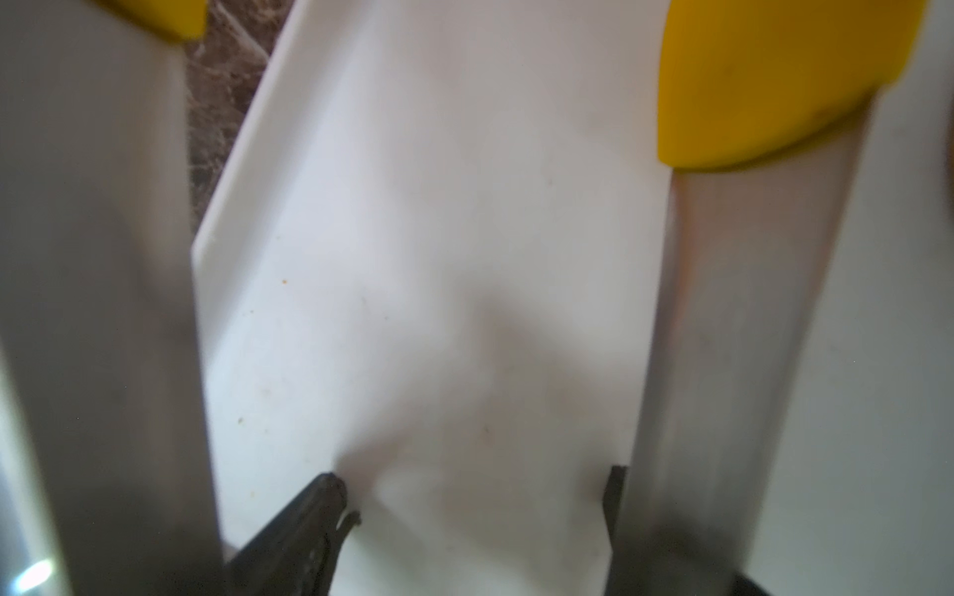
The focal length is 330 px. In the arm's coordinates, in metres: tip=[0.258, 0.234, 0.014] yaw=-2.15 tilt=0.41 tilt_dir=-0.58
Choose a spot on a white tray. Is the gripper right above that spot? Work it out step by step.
White tray: pixel (429, 243)
Going straight down, the gripper lands at: (477, 482)
Gap right in the image ≈ -0.014 m
Gap up in the image ≈ 0.064 m
Image right, in the arm's axes = (cos(yaw), sin(yaw)) = (cos(-2.15), sin(-2.15)) = (-0.547, -0.837)
Image up, in the arm's axes = (-sin(yaw), cos(yaw)) = (0.837, -0.547)
Move = gap right · image right + gap up · image up = -0.014 · (-0.547, -0.837) + 0.064 · (0.837, -0.547) = (0.061, -0.023) m
New position = tip + move = (0.258, 0.234) + (0.061, -0.023) = (0.319, 0.211) m
Length of the move = √(0.061² + (-0.023)²) = 0.065 m
Lined up (within 0.02 m)? 0.065 ≥ 0.02, so no
